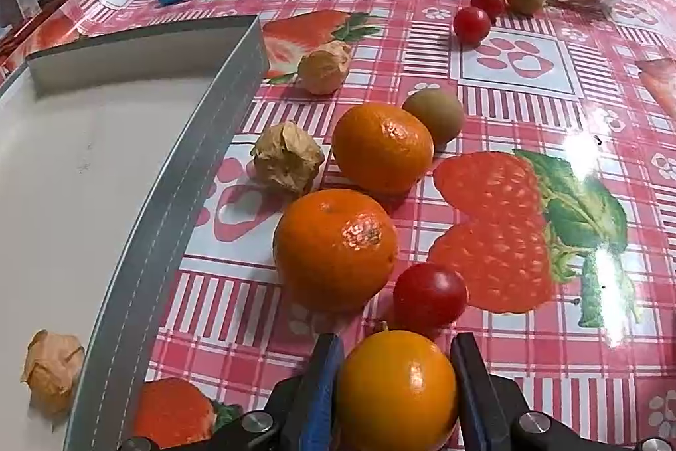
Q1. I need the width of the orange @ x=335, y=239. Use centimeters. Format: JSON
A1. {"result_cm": 3.8}

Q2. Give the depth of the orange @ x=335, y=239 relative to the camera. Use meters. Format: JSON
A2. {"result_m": 0.116}

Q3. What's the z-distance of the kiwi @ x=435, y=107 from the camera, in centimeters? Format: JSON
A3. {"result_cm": 16.1}

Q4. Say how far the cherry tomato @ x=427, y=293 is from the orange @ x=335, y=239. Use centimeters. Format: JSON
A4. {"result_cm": 3.2}

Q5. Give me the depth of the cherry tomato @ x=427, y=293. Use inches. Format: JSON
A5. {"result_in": 4.9}

